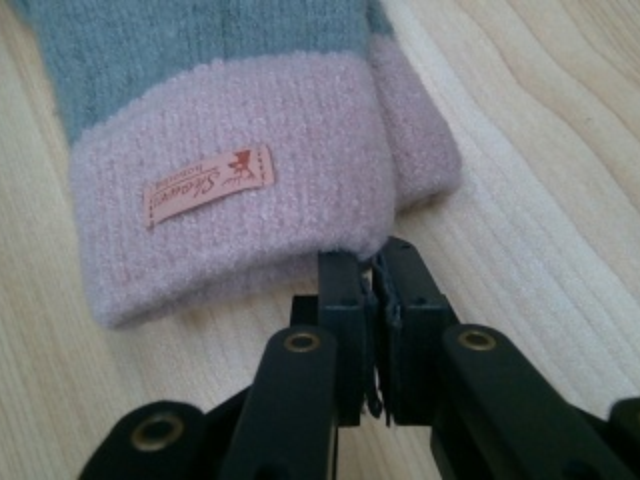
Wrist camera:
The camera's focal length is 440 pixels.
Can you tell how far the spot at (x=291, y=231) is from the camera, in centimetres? Roughly 10.5 centimetres.
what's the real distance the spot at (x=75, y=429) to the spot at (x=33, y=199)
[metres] About 0.072 metres.
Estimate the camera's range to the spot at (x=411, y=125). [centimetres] I'd estimate 12.2 centimetres.
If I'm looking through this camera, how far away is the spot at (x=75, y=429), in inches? The spot at (x=75, y=429) sits about 4.9 inches away.
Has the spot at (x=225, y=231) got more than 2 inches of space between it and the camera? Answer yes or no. yes
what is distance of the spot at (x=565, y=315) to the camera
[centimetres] 12.2 centimetres, roughly.
